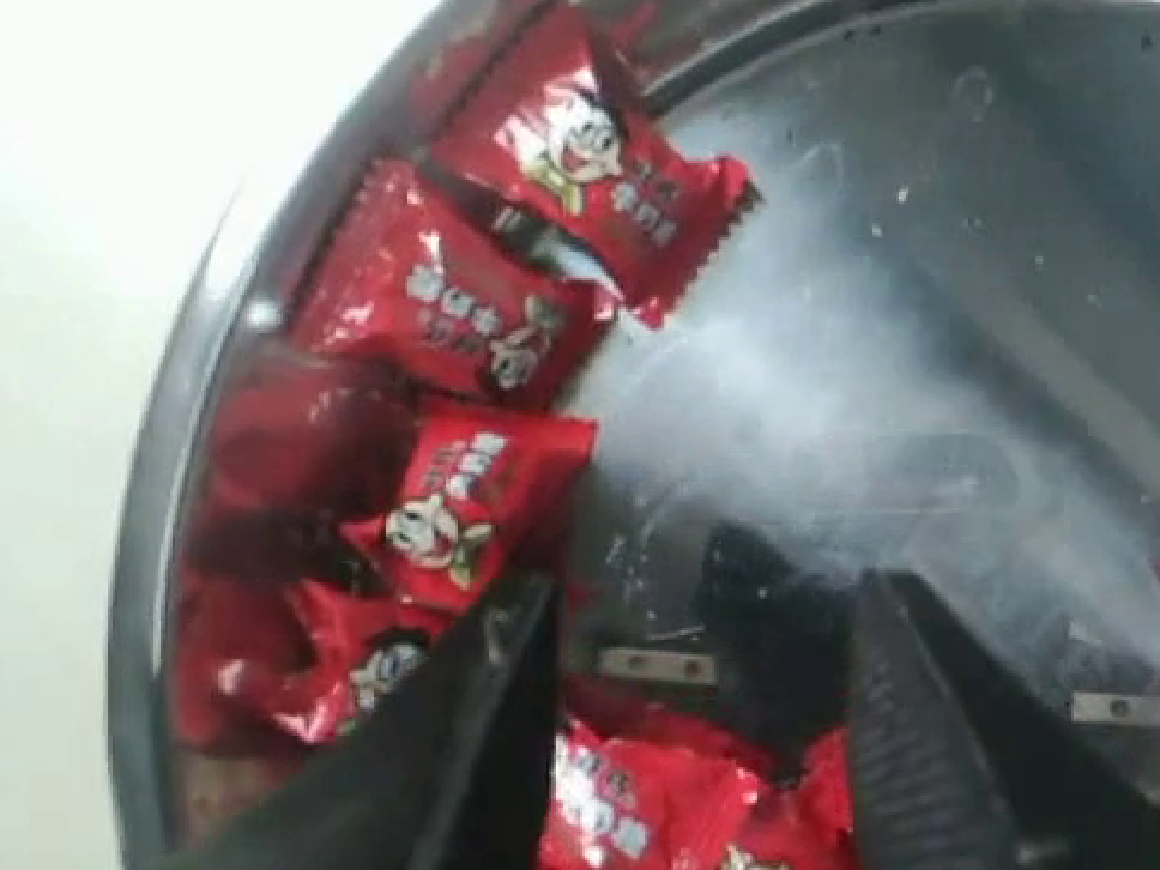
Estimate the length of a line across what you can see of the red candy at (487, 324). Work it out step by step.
Physical size ≈ 4.0 cm
Edges: (334, 243), (573, 370)
Size in the image = sqrt((573 - 334)^2 + (370 - 243)^2) = 271 px
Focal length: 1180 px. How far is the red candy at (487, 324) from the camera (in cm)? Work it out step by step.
Depth = focal length * physical size / size in the image = 1180 * 4.0 / 271 = 17.4 cm
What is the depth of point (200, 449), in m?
0.156
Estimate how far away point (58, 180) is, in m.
0.206
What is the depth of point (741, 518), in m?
0.177
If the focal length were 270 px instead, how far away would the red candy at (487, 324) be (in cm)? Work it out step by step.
Depth = focal length * physical size / size in the image = 270 * 4.0 / 271 = 4.0 cm
